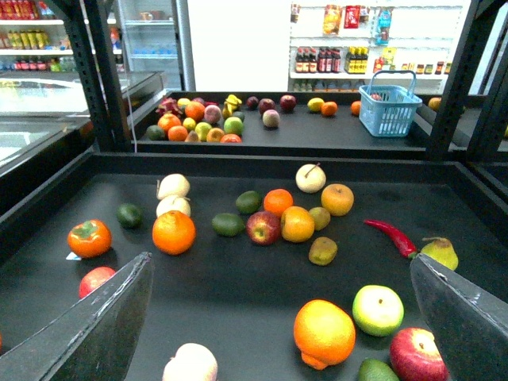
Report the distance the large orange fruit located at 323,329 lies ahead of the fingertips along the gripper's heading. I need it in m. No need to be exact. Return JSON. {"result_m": 0.23}
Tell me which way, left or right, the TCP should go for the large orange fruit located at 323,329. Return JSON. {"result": "right"}
